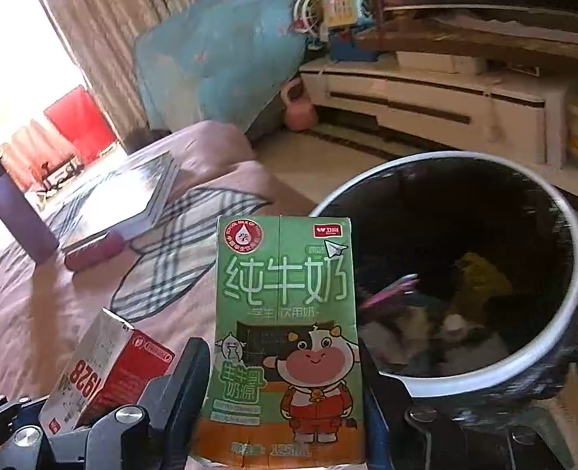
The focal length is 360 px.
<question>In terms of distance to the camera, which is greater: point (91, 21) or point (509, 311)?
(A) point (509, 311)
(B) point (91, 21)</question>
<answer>(B) point (91, 21)</answer>
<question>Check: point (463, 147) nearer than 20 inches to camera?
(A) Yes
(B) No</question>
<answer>(B) No</answer>
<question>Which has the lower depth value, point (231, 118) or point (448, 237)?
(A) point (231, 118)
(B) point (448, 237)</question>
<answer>(B) point (448, 237)</answer>
